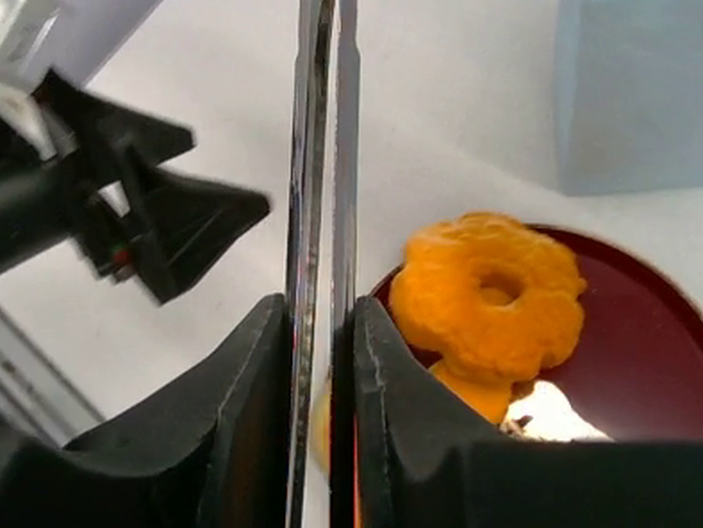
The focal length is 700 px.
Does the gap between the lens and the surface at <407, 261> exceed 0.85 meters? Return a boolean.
False
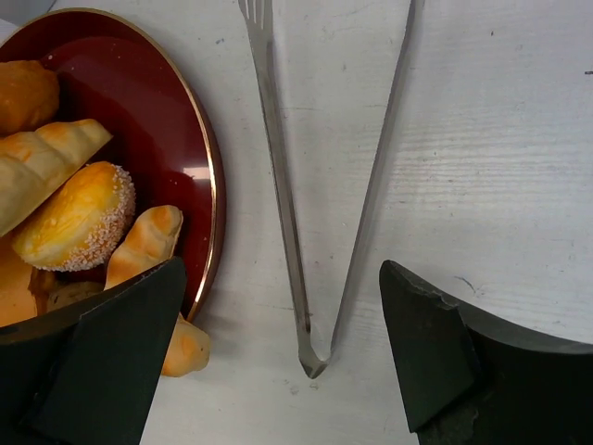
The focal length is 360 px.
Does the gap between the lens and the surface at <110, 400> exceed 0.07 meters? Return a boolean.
True
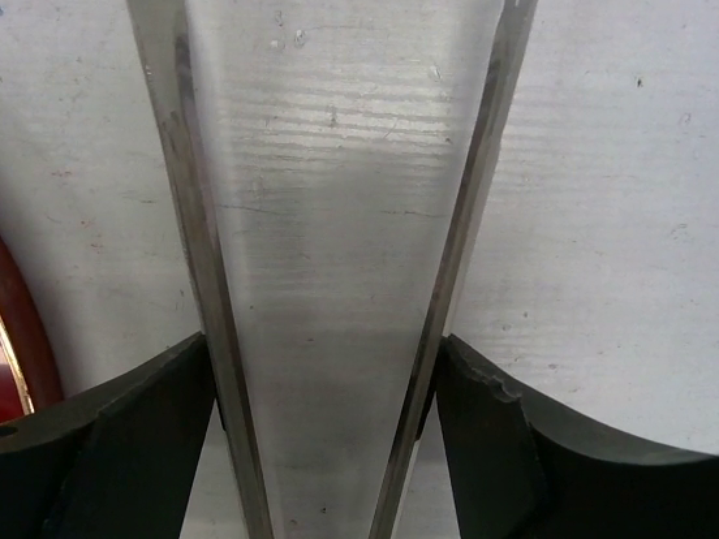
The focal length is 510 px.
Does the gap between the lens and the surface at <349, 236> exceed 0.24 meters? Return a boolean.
False
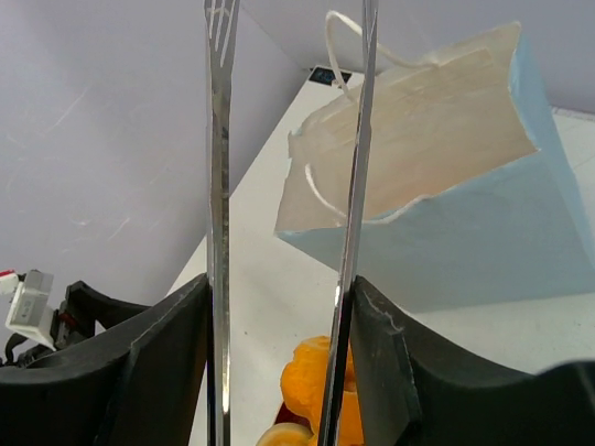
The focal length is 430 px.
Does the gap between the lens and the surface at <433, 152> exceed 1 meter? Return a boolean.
False
